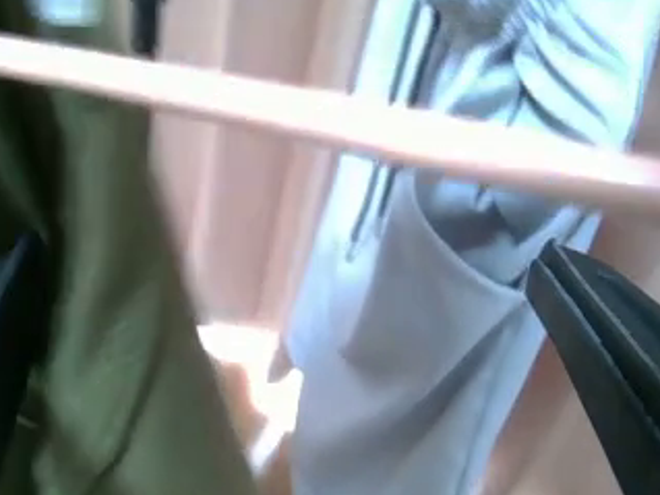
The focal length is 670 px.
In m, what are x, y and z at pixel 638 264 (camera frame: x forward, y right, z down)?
(0.826, 0.354, 0.021)

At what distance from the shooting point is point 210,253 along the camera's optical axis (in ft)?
3.922

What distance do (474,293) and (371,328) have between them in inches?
3.82

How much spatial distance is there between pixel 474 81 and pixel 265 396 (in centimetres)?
100.8

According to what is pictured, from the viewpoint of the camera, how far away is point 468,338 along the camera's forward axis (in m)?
0.340

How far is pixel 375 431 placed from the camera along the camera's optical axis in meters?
0.450

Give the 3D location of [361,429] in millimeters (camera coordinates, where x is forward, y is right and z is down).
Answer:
(464, 21, 126)

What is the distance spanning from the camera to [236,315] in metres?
1.269

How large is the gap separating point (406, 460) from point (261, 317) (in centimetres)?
80.8

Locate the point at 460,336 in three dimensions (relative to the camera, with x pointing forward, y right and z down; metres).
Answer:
(0.342, 0.064, 0.045)

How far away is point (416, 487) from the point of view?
0.437 meters

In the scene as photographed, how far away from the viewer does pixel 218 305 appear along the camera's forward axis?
4.200ft

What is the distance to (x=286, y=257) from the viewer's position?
108.9cm

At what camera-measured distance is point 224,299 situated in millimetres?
1261

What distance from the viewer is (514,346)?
334mm
